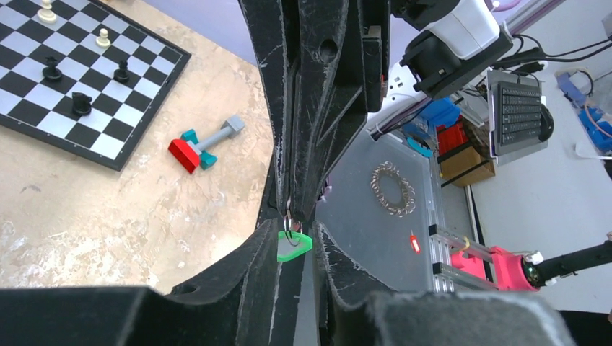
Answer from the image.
Operator: Is the surface at (586,175) in excess of 55 inches from the lens?
Robot: yes
Operator: Quick one: depth of the surface at (262,29)?
Robot: 5.4 inches
Operator: how much further back is the surface at (592,65) compared to the surface at (345,68)
Robot: 88.1 inches
Operator: Let me know the depth of the surface at (102,171).
Robot: 19.2 inches
Operator: quick q: the surface at (330,312) farther from cam than the surface at (188,123)?
Robot: no
Operator: Quick check: how far is the surface at (262,29) from the surface at (586,175)?
Robot: 107.9 inches
